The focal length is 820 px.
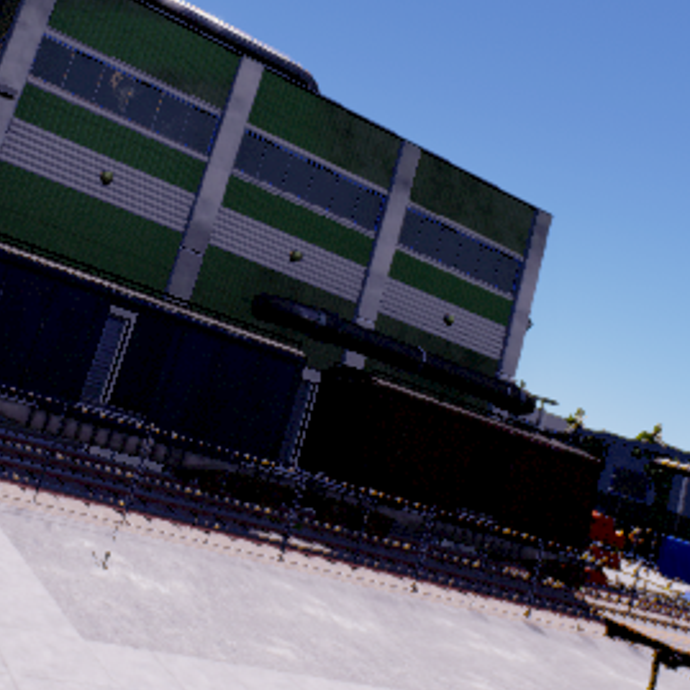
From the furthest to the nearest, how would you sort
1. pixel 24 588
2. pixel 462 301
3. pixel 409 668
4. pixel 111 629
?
1. pixel 462 301
2. pixel 409 668
3. pixel 111 629
4. pixel 24 588

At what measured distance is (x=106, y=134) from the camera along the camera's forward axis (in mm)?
26132

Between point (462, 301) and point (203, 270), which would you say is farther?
point (462, 301)

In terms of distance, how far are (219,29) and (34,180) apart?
9.41m

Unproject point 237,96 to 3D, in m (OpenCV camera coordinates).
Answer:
(-3.96, -9.14, 28.71)

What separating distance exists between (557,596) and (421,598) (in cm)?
966

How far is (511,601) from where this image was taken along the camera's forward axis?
1031 inches

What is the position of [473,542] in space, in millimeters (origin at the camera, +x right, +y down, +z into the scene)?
(3984, 6336, 30638)

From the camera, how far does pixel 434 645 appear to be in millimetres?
19370

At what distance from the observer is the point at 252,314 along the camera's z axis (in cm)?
3027

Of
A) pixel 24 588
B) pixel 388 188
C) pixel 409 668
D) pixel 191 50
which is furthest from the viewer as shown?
pixel 388 188

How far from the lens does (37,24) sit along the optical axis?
24.1 metres

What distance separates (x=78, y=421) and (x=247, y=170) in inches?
479

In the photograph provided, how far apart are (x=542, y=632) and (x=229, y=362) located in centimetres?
1074

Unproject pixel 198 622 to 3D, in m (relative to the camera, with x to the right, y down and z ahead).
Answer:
(-2.56, 4.48, 14.44)

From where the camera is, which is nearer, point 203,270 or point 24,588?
point 24,588

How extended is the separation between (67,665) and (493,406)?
29.8 m

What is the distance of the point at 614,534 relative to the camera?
42.5 m

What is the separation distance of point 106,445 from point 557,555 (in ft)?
59.5

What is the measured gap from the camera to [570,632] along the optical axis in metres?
25.8

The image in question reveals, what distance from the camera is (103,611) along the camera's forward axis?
42.8ft

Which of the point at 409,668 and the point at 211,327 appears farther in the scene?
the point at 211,327

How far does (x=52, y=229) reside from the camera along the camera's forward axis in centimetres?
2543
